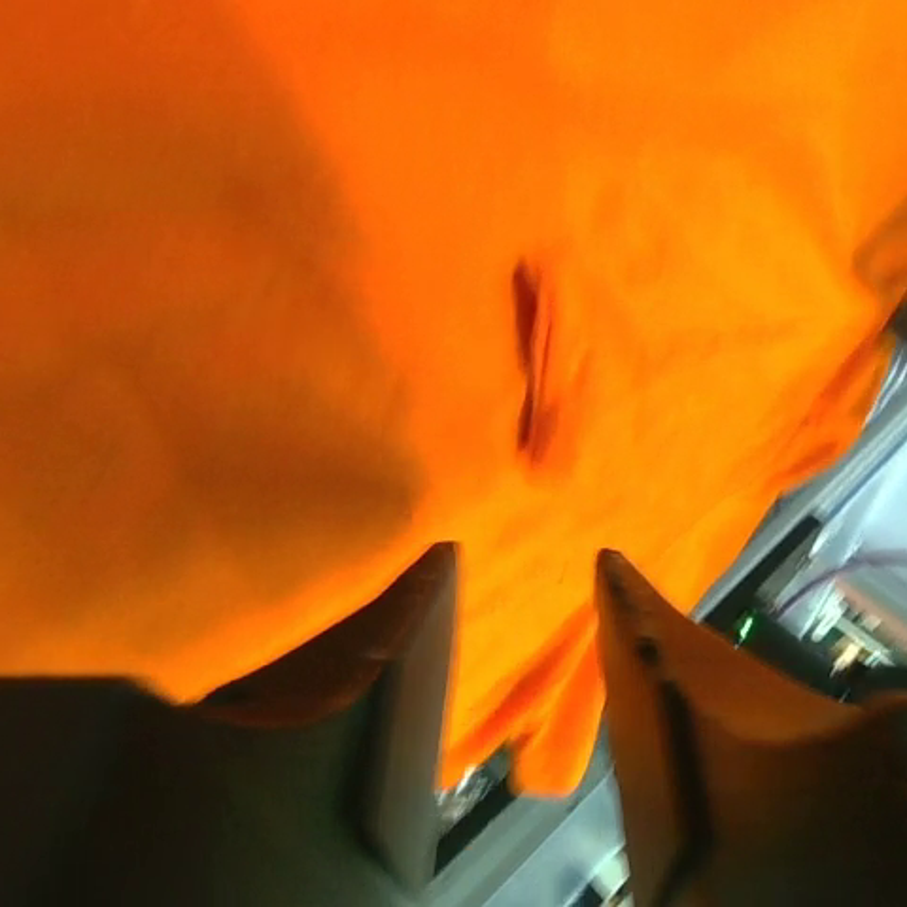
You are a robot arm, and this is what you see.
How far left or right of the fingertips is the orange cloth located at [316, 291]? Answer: Left by 27 mm
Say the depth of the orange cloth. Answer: About 95 mm
